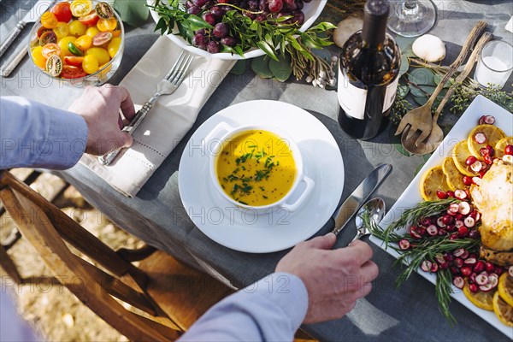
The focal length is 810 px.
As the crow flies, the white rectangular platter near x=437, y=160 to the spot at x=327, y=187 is 0.18m.
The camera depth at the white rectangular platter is 1.31m.
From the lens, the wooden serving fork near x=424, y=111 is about 1.36m away.
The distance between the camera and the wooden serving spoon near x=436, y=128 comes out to 1.37m.
